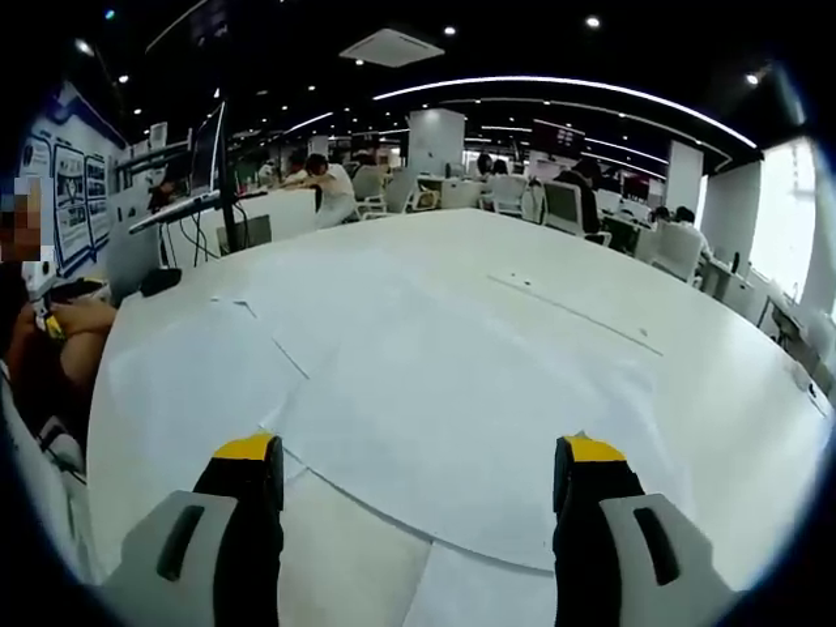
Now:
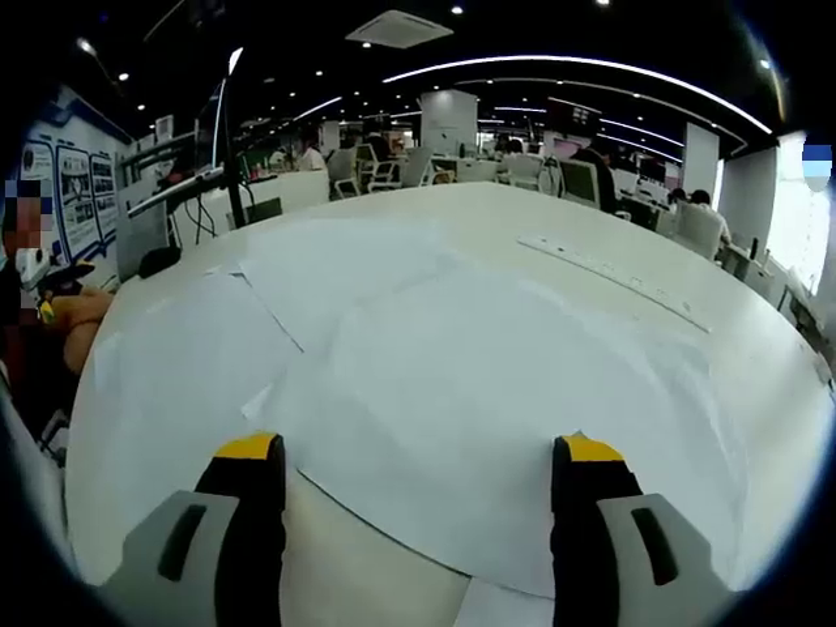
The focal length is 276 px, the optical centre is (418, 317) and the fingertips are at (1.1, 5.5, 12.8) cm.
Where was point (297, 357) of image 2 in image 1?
[301, 382]
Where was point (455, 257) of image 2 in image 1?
[432, 292]
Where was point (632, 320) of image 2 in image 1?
[585, 349]
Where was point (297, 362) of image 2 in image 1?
[302, 386]
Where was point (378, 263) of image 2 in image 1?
[365, 298]
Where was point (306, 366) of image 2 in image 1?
[309, 389]
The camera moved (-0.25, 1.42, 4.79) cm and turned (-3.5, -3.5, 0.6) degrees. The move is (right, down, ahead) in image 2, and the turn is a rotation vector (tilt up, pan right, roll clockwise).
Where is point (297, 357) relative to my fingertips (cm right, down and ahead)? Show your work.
In image 1: (301, 382)
Lens distortion: too large to triangulate
Estimated depth: about 16.6 cm
Right of the camera: about -7.9 cm
Down from the camera: about 2.6 cm
Offset = (right, down, depth) - fingertips = (-7.9, 2.6, 16.6) - (1.1, 5.5, 12.8) = (-9.0, -2.9, 3.8) cm
Between the fingers? no
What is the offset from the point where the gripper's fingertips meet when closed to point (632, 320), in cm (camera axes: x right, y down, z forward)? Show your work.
In image 1: (585, 349)
Lens distortion: too large to triangulate
Estimated depth: about 19.7 cm
Right of the camera: about 19.8 cm
Down from the camera: about 0.3 cm
Offset = (right, down, depth) - fingertips = (19.8, 0.3, 19.7) - (1.1, 5.5, 12.8) = (18.7, -5.2, 6.9) cm
Between the fingers? no
